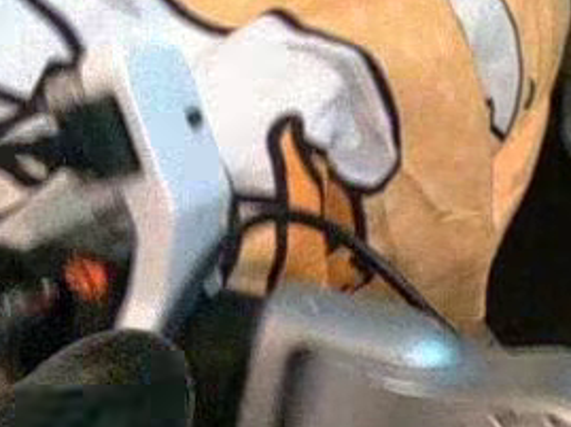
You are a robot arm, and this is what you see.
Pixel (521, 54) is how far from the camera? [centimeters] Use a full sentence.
Looking through the camera, pixel (521, 54) is about 61 cm away.
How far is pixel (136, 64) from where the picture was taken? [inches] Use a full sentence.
From the lens, pixel (136, 64) is about 9 in away.
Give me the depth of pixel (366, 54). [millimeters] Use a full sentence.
From the viewpoint of this photo, pixel (366, 54) is 439 mm away.
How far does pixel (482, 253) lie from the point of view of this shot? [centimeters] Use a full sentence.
Seen from the camera, pixel (482, 253) lies at a depth of 53 cm.
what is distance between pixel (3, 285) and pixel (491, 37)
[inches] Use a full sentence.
A straight line from pixel (3, 285) to pixel (491, 37) would be 16 in long.
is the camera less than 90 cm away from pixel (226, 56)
Yep.
